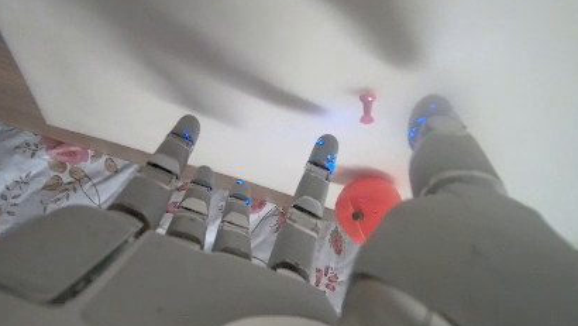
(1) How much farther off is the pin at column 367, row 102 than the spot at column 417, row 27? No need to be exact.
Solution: approx. 45 mm
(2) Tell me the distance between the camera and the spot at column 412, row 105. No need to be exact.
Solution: approx. 177 mm
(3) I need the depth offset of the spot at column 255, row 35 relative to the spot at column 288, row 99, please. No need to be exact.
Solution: approx. -46 mm
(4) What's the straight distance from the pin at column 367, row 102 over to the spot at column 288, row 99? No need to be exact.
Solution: approx. 46 mm
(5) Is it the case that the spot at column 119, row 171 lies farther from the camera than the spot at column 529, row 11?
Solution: yes
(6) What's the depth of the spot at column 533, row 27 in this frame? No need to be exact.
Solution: approx. 121 mm
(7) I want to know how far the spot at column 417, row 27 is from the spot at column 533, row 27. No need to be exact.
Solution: approx. 37 mm
